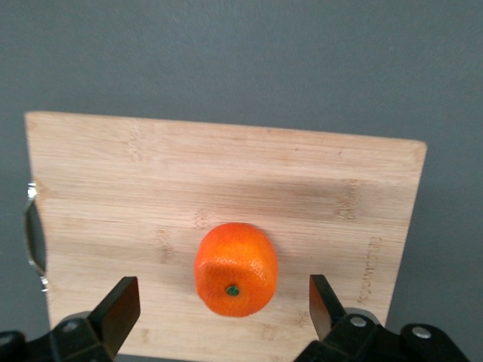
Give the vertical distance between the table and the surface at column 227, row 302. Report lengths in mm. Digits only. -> 64
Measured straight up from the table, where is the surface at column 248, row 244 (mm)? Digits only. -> 49
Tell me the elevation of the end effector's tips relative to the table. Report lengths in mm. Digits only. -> 109
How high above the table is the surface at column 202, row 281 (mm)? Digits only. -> 63
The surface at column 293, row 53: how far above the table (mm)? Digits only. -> 0
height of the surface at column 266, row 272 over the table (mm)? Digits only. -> 60
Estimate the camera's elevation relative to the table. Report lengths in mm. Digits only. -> 254
